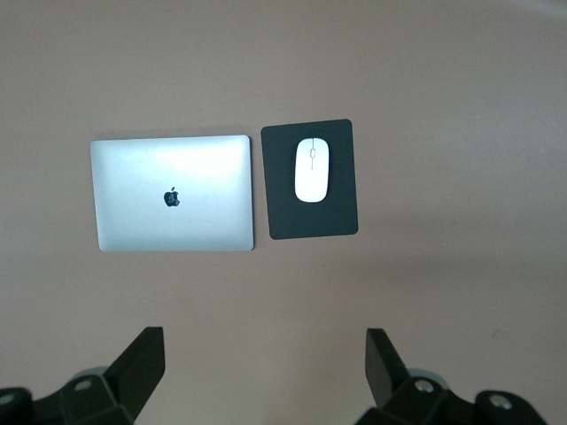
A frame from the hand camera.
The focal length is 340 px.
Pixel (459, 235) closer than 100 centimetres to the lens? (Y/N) Y
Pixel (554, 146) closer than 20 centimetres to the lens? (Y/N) N
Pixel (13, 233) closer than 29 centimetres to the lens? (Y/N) N
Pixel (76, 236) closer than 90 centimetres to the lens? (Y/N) Y
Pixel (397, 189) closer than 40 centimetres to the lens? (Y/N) N
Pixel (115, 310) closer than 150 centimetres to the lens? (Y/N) Y
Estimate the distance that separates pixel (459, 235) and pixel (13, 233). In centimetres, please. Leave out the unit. 86.2
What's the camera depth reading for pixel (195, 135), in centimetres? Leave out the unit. 63.2
